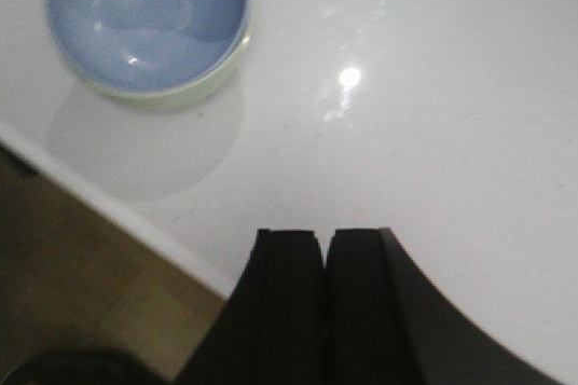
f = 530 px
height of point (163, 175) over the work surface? It's 0.0cm up.
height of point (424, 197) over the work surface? Its height is 0.0cm.
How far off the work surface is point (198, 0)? It's 2.4cm up.
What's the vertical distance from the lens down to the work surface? The camera is at 35.8cm.
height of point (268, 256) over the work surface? It's 25.8cm up.
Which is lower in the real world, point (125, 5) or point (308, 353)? Point (125, 5) is lower.
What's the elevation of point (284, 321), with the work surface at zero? It's 27.1cm up.
